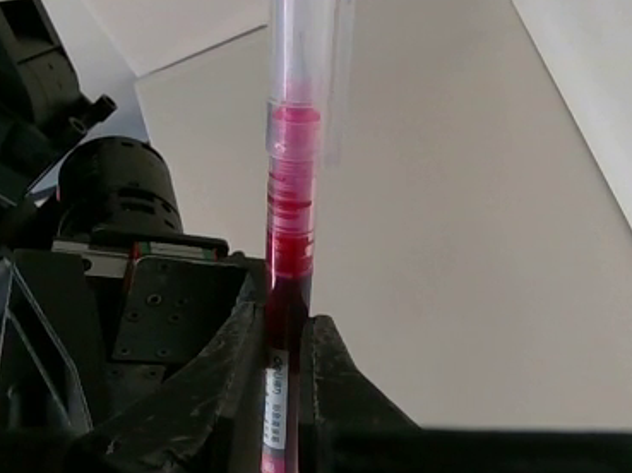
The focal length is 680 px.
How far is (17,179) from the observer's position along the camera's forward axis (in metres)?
0.28

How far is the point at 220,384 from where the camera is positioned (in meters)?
0.10

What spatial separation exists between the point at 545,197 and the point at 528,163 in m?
0.05

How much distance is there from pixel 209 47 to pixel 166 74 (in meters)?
0.08

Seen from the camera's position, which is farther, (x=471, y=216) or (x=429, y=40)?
(x=429, y=40)

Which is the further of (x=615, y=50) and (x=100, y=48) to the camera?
(x=100, y=48)

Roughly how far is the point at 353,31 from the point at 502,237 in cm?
38.1

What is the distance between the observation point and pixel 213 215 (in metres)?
0.90

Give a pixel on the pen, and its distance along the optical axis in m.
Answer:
[288, 232], 0.128 m

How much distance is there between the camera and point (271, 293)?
0.442 feet

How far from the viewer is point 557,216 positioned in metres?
0.81

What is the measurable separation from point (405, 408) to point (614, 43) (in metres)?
0.43

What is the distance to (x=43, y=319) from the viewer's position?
189mm

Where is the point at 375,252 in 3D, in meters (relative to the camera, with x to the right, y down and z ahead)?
(0.074, 0.020, 0.830)

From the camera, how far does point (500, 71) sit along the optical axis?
2.976ft

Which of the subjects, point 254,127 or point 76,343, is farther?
point 254,127

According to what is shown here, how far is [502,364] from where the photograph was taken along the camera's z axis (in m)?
0.74

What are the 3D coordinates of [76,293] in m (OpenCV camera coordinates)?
(-0.072, 0.017, 0.202)
